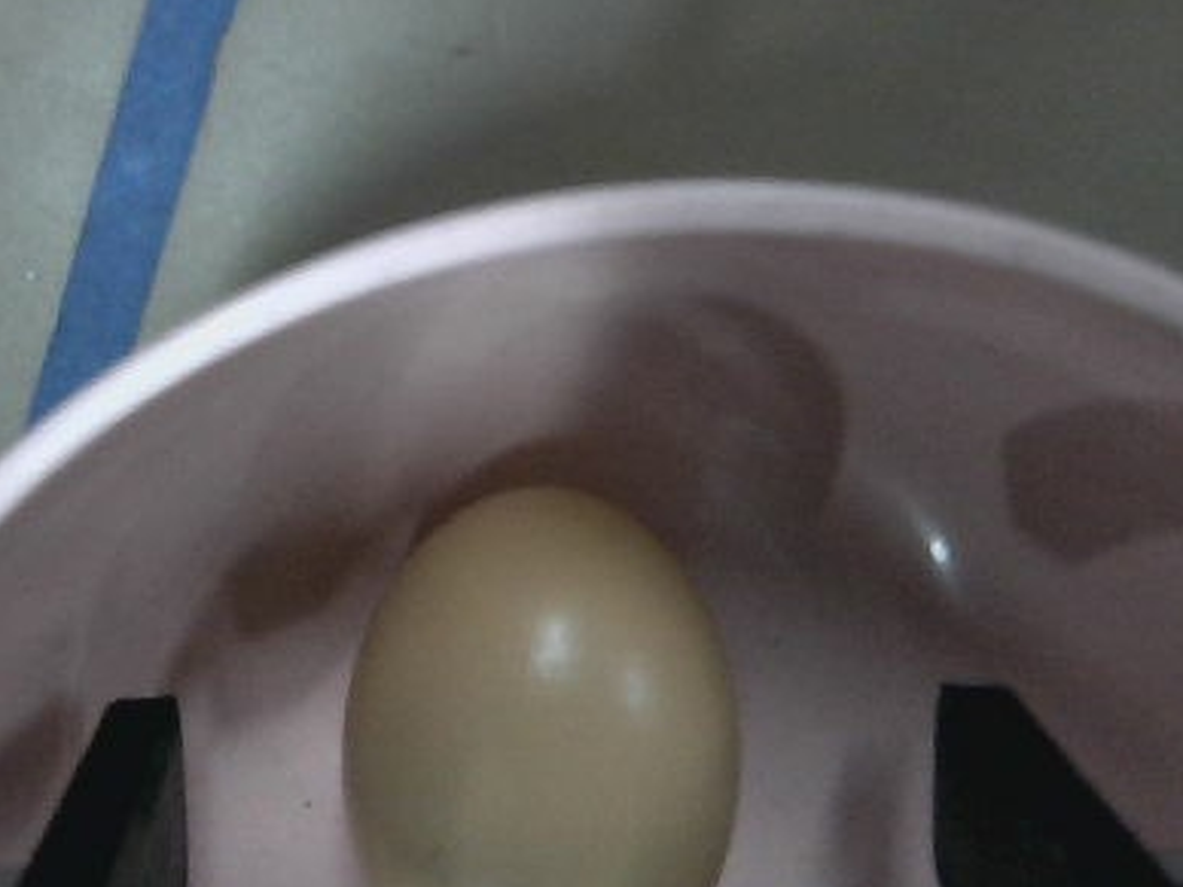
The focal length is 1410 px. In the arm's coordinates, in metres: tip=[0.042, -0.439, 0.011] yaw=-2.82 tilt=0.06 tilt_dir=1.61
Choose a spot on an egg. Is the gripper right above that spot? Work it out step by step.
Egg: pixel (544, 730)
Where the gripper would land: (551, 746)
Gap right in the image ≈ -0.002 m
Gap up in the image ≈ 0.011 m
Image right, in the arm's axes = (cos(yaw), sin(yaw)) = (cos(-2.82), sin(-2.82)) = (-0.949, -0.316)
Image up, in the arm's axes = (-sin(yaw), cos(yaw)) = (0.316, -0.949)
Move = gap right · image right + gap up · image up = -0.002 · (-0.949, -0.316) + 0.011 · (0.316, -0.949) = (0.005, -0.010) m
Goal = tip + move = (0.042, -0.439) + (0.005, -0.010) = (0.047, -0.449) m
Distance to move = √(0.005² + (-0.010)²) = 0.011 m
Lined up (within 0.02 m)? 0.011 < 0.02, so yes
